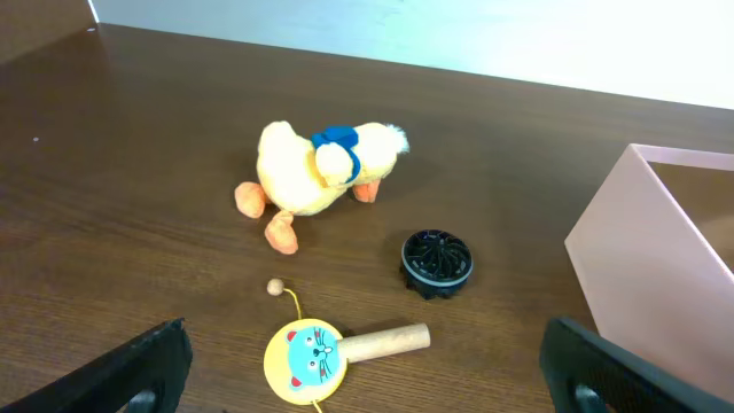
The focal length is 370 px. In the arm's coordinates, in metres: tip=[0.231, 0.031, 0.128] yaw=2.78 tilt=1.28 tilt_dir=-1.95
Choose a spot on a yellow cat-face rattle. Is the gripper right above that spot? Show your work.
Yellow cat-face rattle: pixel (307, 356)
Where the gripper would land: below the image
Gap right in the image: about -0.025 m
Gap up in the image: about 0.055 m
Image right, in the arm's axes = (cos(yaw), sin(yaw)) = (cos(2.78), sin(2.78)) = (-0.935, 0.354)
Image up, in the arm's axes = (-sin(yaw), cos(yaw)) = (-0.354, -0.935)
Move = gap right * image right + gap up * image up = -0.025 * (-0.935, 0.354) + 0.055 * (-0.354, -0.935) = (0.004, -0.060) m
Target = tip + move = (0.231, 0.031) + (0.004, -0.060) = (0.235, -0.029) m
Distance to move = sqrt(0.004^2 + (-0.060)^2) = 0.060 m
Lined up (within 0.02 m)? 0.060 >= 0.02, so no
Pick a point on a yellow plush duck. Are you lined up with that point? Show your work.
Yellow plush duck: pixel (312, 171)
Where the gripper would land: below the image
Gap right in the image: about -0.036 m
Gap up in the image: about 0.177 m
Image right, in the arm's axes = (cos(yaw), sin(yaw)) = (cos(2.78), sin(2.78)) = (-0.935, 0.354)
Image up, in the arm's axes = (-sin(yaw), cos(yaw)) = (-0.354, -0.935)
Move = gap right * image right + gap up * image up = -0.036 * (-0.935, 0.354) + 0.177 * (-0.354, -0.935) = (-0.029, -0.178) m
Target = tip + move = (0.231, 0.031) + (-0.029, -0.178) = (0.202, -0.147) m
Distance to move = sqrt((-0.029)^2 + (-0.178)^2) = 0.180 m
Lined up (within 0.02 m)? 0.180 >= 0.02, so no
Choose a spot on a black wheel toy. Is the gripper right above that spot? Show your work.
Black wheel toy: pixel (436, 263)
Where the gripper would land: below the image
Gap right in the image: about 0.058 m
Gap up in the image: about 0.123 m
Image right, in the arm's axes = (cos(yaw), sin(yaw)) = (cos(2.78), sin(2.78)) = (-0.935, 0.354)
Image up, in the arm's axes = (-sin(yaw), cos(yaw)) = (-0.354, -0.935)
Move = gap right * image right + gap up * image up = 0.058 * (-0.935, 0.354) + 0.123 * (-0.354, -0.935) = (-0.098, -0.094) m
Target = tip + move = (0.231, 0.031) + (-0.098, -0.094) = (0.133, -0.063) m
Distance to move = sqrt((-0.098)^2 + (-0.094)^2) = 0.136 m
Lined up (within 0.02 m)? 0.136 >= 0.02, so no
